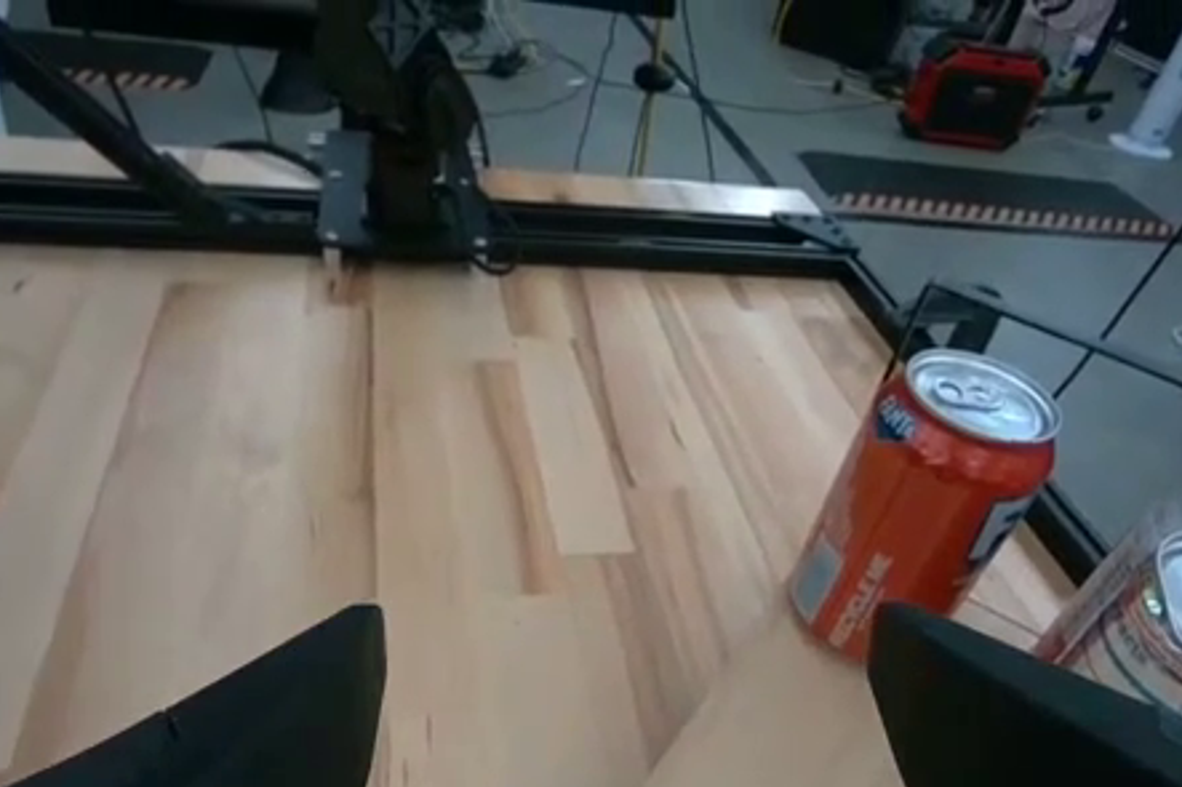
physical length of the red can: 13 centimeters
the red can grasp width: 6 centimeters
